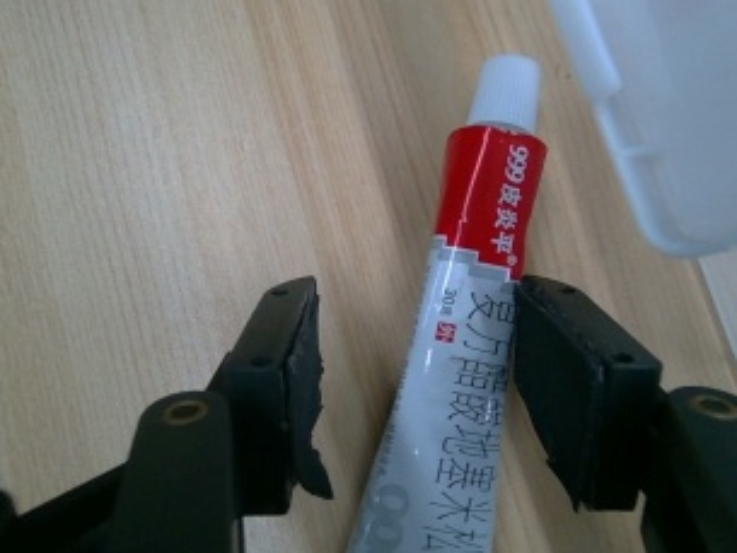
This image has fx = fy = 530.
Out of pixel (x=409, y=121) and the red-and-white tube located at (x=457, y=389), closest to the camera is the red-and-white tube located at (x=457, y=389).
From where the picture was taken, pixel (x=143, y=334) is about 12.2 cm away.
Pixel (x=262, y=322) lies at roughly 8.1 cm from the camera.
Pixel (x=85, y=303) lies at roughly 12.3 cm from the camera.
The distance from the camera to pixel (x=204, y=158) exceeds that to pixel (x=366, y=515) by 2.2 cm.
